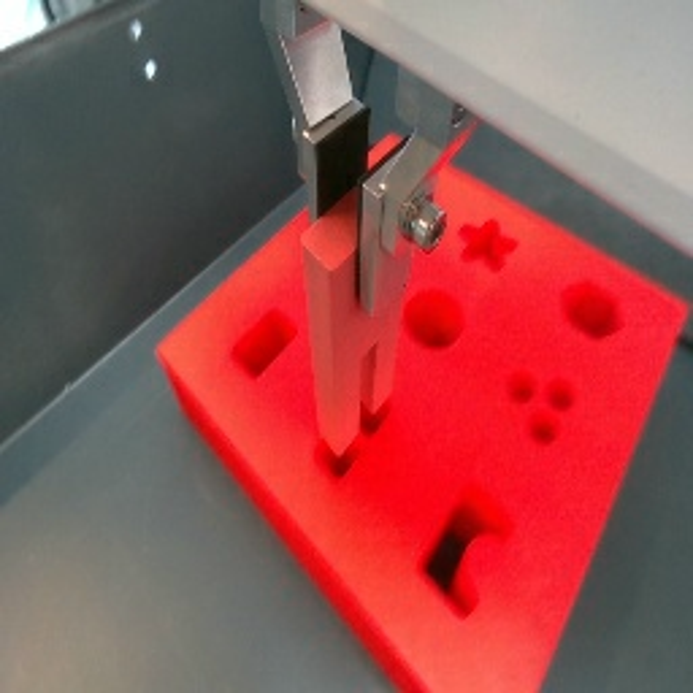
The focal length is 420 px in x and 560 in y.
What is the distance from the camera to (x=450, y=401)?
0.739ft

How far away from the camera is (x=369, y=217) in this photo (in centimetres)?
12.3

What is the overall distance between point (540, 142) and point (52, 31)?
0.984ft

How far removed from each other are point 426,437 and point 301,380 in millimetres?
71

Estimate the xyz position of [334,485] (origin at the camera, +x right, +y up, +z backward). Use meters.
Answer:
(-0.002, -0.051, -0.205)

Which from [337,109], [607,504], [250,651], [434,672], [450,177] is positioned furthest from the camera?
[450,177]

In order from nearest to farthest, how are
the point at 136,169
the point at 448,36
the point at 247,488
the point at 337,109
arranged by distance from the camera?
the point at 448,36 → the point at 337,109 → the point at 247,488 → the point at 136,169

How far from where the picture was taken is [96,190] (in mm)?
282

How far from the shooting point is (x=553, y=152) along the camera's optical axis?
0.224 feet

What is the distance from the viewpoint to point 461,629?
0.565 ft

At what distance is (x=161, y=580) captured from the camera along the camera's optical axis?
0.768ft

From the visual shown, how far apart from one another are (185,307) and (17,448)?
5.15 inches

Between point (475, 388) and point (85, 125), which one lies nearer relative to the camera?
point (475, 388)

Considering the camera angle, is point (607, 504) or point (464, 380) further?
point (464, 380)

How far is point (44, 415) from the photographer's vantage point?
289 mm

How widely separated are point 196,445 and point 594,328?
264 millimetres

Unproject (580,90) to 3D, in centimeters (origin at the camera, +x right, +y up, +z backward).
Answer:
(3.6, 2.8, -6.2)

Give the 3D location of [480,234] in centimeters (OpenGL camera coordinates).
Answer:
(9.9, 5.9, -29.5)

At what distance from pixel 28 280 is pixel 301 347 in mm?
181

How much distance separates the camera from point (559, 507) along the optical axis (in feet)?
0.640

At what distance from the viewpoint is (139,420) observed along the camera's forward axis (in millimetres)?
284

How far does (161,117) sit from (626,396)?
32.4 cm

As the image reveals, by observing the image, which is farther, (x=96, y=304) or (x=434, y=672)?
(x=96, y=304)
